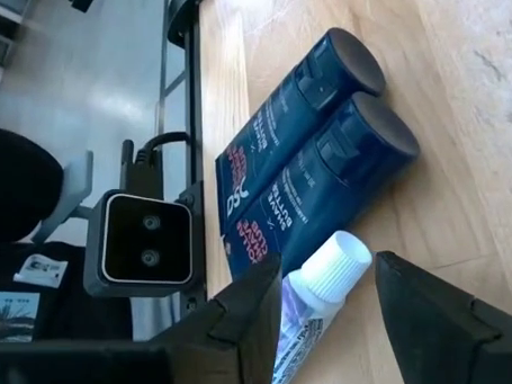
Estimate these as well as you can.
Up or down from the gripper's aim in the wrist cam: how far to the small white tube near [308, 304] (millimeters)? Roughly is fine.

14 mm down

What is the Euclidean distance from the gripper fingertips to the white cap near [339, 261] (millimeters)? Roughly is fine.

roughly 5 mm

